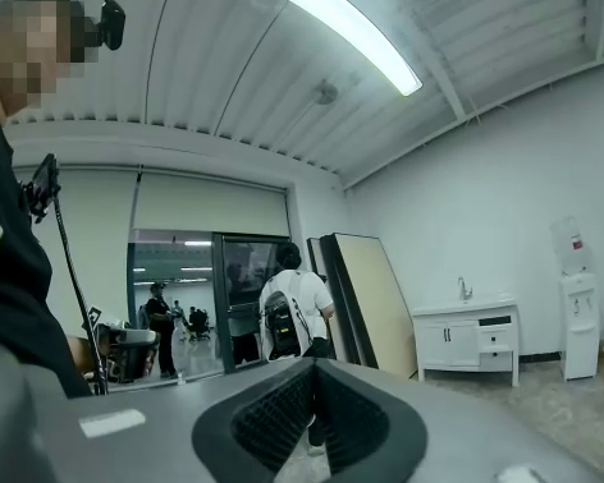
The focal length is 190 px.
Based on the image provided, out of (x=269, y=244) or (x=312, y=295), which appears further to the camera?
(x=269, y=244)

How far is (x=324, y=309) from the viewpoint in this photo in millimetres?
1417

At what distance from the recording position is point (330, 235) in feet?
7.364

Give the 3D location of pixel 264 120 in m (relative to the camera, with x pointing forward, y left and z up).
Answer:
(1.939, 0.414, 1.301)

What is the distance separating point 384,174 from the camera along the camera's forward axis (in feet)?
8.851

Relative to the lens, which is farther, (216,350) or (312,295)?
(216,350)

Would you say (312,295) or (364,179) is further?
(364,179)

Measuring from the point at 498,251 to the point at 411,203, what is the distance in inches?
47.62

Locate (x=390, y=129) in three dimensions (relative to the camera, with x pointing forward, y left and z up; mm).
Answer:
(2182, -1098, 1454)

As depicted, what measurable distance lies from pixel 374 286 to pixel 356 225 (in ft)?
4.056

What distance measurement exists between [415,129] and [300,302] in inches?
98.86

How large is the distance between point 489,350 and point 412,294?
49.20 inches

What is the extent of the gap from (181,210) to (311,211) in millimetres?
1572

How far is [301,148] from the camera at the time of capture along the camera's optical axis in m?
2.456

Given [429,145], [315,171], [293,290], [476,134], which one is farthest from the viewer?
[315,171]

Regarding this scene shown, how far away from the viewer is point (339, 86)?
160.6 cm

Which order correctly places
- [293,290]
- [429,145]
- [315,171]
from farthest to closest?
[315,171]
[429,145]
[293,290]

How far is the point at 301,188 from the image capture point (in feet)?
8.706

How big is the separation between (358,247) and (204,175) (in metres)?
2.020

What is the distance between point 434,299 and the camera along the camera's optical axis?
6.491ft

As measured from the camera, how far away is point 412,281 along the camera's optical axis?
2.239 m

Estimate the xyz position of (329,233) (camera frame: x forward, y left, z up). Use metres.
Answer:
(2.669, -0.378, 0.119)

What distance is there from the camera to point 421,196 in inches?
87.90
